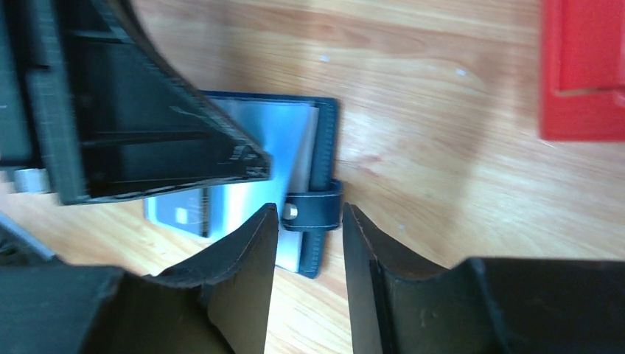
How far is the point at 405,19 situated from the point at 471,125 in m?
0.059

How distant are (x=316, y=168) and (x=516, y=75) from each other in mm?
102

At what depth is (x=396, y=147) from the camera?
16.1cm

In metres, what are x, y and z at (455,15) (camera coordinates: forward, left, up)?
(0.141, -0.065, 0.071)

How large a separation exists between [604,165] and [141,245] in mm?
306

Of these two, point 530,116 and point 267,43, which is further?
point 267,43

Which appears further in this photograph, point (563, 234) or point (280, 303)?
point (280, 303)

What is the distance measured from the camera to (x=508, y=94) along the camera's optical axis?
0.136m

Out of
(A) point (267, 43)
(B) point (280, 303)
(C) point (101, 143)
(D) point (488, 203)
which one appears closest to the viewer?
(C) point (101, 143)

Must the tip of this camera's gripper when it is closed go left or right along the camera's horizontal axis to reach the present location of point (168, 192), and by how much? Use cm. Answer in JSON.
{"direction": "left", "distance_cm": 5.5}

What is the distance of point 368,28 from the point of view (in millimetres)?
159

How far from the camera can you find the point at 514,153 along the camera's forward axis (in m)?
0.138

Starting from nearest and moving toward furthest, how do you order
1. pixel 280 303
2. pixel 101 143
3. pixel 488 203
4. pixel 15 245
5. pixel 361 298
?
pixel 361 298 → pixel 101 143 → pixel 488 203 → pixel 280 303 → pixel 15 245

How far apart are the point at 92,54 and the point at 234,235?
0.086m

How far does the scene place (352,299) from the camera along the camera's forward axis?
0.381 ft

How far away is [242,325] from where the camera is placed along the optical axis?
8.0cm

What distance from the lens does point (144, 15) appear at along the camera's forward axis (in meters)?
0.227

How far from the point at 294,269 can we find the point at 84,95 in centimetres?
13.2

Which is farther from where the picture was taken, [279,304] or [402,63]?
[279,304]

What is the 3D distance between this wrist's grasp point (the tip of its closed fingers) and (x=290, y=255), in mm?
46

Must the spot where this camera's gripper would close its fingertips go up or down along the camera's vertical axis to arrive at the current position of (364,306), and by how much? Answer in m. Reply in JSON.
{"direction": "down", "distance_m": 0.020}

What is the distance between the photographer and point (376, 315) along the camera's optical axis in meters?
0.073

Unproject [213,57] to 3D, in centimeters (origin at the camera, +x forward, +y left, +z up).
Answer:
(20.5, 6.2, 7.6)

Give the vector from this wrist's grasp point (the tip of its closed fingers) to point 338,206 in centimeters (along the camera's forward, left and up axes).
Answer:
(2.5, -2.2, 0.1)

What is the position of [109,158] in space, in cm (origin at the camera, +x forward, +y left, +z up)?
(12.5, 8.0, 0.7)

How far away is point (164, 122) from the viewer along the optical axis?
13.3cm

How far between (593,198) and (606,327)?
0.434 feet
